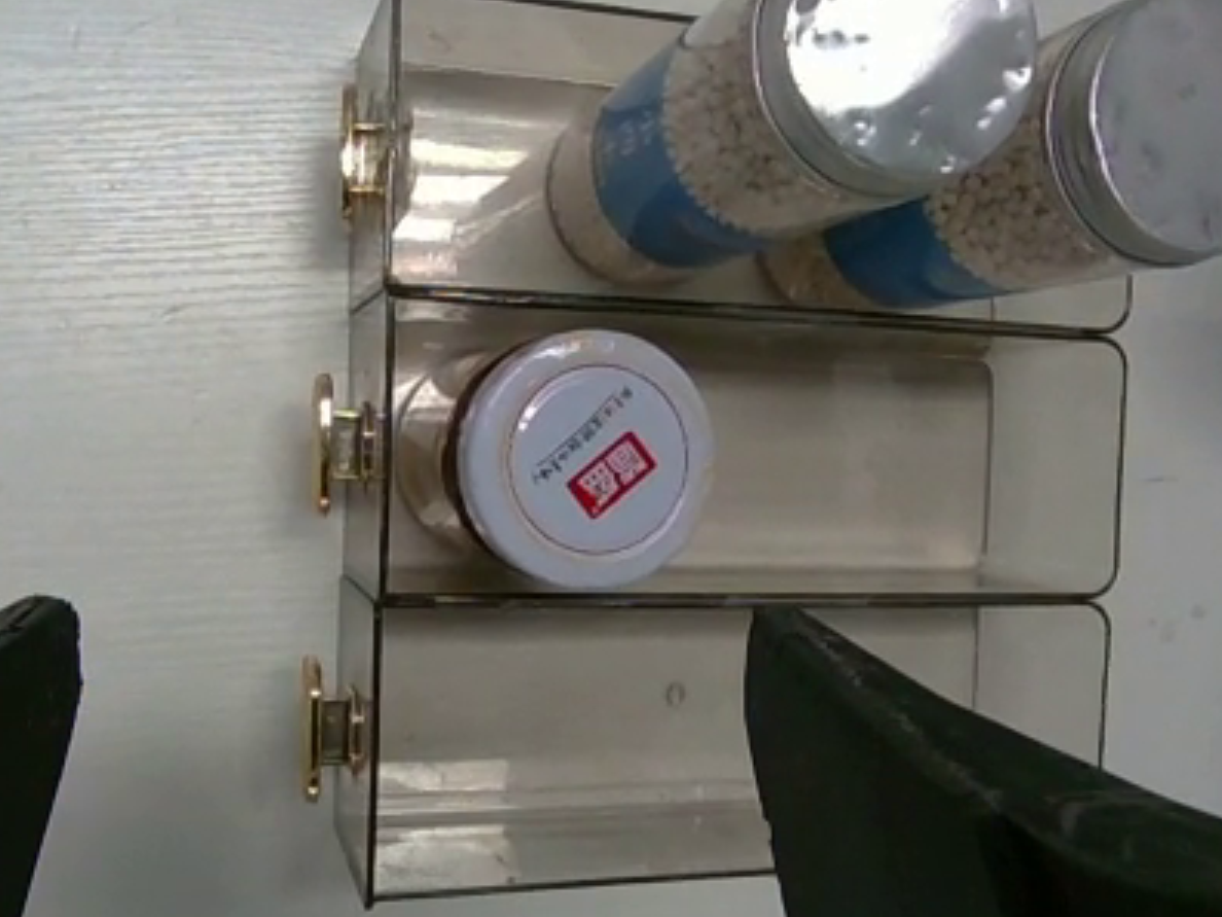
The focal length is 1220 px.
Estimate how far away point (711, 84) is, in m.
0.263
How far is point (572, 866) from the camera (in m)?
0.392
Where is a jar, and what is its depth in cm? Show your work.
Location: (865, 66)
Edges: (725, 1), (854, 211)
Size in pixels = sqrt((854 - 725)^2 + (211 - 1)^2) = 246 px
Physical size: about 5.2 cm
Distance = focal length * physical size / size in pixels = 1220 * 5.2 / 246 = 25.8 cm
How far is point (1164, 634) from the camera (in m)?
0.439
